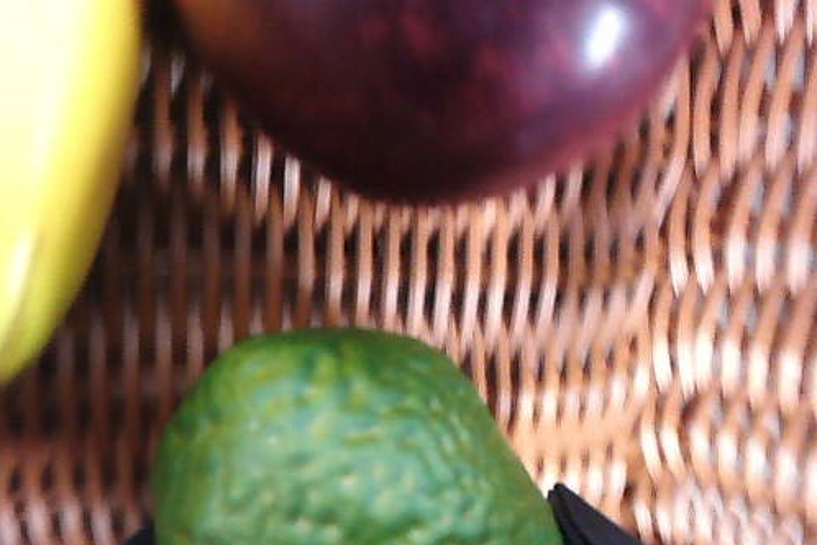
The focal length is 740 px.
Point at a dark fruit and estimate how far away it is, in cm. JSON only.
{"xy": [445, 50], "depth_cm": 7.5}
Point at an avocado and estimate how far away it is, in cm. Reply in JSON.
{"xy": [363, 534], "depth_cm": 7.6}
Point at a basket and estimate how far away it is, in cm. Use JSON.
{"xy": [699, 345], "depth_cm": 14.7}
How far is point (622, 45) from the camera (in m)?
0.076
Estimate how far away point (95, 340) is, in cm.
13.1
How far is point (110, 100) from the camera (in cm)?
9.9
